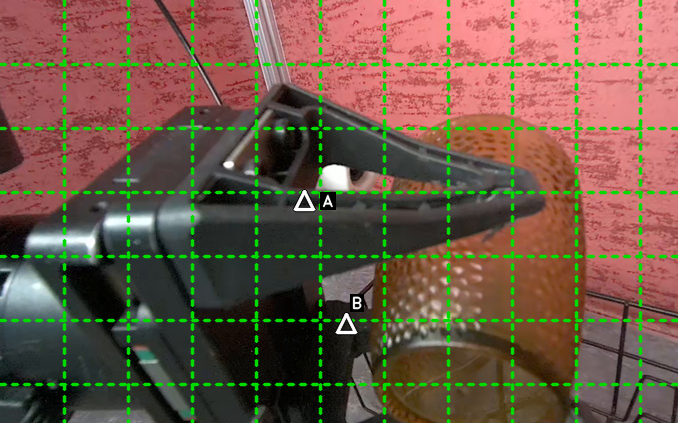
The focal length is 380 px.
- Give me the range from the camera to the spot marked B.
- 16.0 cm.
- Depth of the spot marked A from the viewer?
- 7.7 cm.
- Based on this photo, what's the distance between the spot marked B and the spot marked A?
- 9.5 cm.
